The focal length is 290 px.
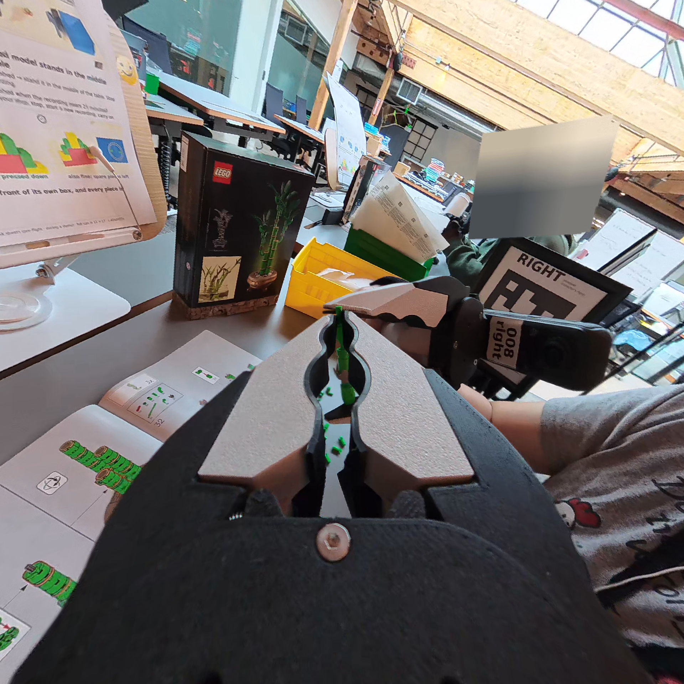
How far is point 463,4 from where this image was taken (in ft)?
14.902

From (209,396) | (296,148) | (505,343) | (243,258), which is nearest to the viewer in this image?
(505,343)

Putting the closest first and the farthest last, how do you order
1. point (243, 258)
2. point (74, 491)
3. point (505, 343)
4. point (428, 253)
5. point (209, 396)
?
point (505, 343)
point (74, 491)
point (209, 396)
point (243, 258)
point (428, 253)

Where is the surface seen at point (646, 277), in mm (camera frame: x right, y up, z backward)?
(3257, 689, -3074)

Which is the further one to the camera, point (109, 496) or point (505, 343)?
point (109, 496)

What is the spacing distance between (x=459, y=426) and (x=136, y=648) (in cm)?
7.2

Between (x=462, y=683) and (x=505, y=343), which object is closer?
(x=462, y=683)

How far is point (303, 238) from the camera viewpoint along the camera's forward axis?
0.938 metres

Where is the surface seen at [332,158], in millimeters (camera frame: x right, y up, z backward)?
(-39, 793, -1239)

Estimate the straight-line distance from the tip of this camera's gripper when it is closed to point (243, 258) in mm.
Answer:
388

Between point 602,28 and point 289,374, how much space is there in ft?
26.297

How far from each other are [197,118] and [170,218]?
0.709 m

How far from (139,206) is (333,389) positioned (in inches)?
14.94

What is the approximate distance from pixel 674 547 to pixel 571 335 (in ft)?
0.794

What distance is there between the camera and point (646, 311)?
4.170 meters

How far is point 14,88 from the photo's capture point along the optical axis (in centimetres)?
25.1

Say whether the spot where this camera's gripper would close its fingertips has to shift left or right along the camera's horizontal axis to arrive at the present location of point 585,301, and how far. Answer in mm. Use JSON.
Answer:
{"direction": "right", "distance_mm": 482}

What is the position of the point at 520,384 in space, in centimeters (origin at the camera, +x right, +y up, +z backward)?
(42.8, -10.1, -68.8)

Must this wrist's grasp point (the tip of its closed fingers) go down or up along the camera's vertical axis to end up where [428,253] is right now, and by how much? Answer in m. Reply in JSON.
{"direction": "up", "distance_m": 0.253}

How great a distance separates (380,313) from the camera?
17.2 cm

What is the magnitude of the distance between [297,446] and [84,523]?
31.0 centimetres

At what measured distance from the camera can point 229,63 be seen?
483.4cm

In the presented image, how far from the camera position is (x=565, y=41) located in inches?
175.20

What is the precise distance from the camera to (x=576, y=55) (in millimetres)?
4479

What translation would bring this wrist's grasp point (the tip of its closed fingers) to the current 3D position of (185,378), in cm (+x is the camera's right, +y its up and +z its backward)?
(-21.7, -6.5, -24.7)

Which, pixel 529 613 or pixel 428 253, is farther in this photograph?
pixel 428 253

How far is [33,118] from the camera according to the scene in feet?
0.872
